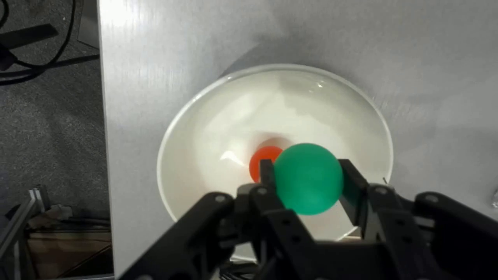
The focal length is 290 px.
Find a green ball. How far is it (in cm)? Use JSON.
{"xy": [309, 179], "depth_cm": 15.0}
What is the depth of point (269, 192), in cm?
12.5
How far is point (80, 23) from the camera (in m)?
0.892
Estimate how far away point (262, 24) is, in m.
0.231
